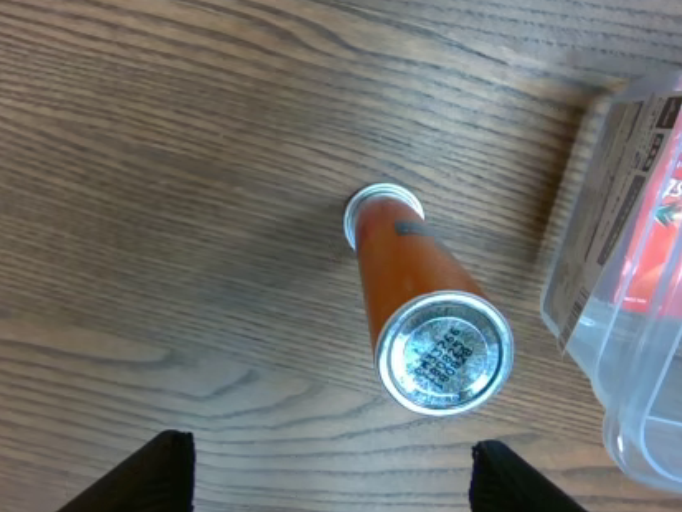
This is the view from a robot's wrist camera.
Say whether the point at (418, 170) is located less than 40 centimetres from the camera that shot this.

Yes.

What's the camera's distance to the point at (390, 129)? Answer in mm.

225 millimetres.

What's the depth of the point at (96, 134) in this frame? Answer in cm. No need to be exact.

It's about 23 centimetres away.

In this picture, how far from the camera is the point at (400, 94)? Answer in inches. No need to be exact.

9 inches.

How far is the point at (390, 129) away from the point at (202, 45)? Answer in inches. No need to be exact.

Around 3 inches.

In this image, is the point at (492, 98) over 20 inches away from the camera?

No.

